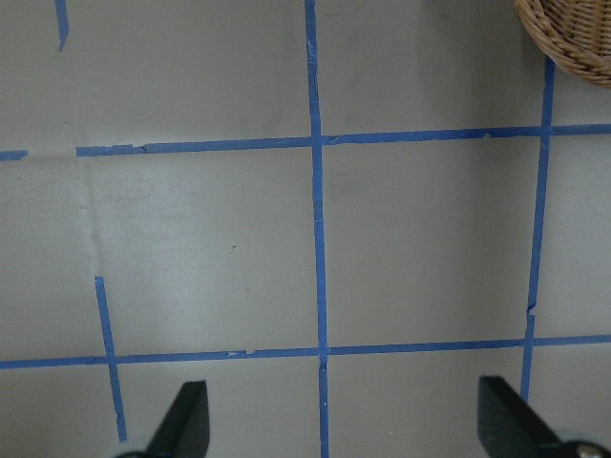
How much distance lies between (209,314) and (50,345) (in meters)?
0.190

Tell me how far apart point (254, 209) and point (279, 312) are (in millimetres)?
121

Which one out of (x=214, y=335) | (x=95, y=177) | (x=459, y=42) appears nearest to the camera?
(x=459, y=42)

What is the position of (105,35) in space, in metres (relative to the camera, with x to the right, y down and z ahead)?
(-0.198, -0.190, 0.434)

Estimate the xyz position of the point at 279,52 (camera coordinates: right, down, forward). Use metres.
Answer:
(-0.028, -0.175, 0.438)

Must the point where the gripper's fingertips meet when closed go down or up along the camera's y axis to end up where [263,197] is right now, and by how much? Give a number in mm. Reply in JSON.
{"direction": "up", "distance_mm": 92}

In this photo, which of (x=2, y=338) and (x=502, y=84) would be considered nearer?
(x=502, y=84)

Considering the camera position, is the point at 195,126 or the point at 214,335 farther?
the point at 214,335

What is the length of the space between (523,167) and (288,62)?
0.266m

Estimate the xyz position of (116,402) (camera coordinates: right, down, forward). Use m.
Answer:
(-0.227, 0.207, 0.528)

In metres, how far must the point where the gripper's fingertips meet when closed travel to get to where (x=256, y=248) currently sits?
0.333

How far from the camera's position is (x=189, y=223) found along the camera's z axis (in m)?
0.478

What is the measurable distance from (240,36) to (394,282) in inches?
11.94

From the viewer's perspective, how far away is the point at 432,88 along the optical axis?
44.7 cm

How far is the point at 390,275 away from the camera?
0.492 m

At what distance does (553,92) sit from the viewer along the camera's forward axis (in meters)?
0.448

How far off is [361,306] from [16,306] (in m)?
0.389

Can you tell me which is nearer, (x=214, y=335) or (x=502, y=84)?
(x=502, y=84)

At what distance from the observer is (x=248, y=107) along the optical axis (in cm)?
45.0

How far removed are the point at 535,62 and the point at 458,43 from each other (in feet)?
0.262

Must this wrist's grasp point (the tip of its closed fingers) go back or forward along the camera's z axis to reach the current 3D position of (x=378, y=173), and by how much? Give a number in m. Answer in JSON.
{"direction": "forward", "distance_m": 0.306}

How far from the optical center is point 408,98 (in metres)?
0.449

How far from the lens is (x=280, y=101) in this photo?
1.473 feet

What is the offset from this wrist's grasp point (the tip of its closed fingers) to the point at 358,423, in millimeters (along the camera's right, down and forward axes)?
(50, 177, 376)

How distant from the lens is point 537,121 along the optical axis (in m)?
0.455

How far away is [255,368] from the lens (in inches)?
20.40

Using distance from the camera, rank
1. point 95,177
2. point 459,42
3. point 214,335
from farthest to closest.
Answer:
1. point 214,335
2. point 95,177
3. point 459,42
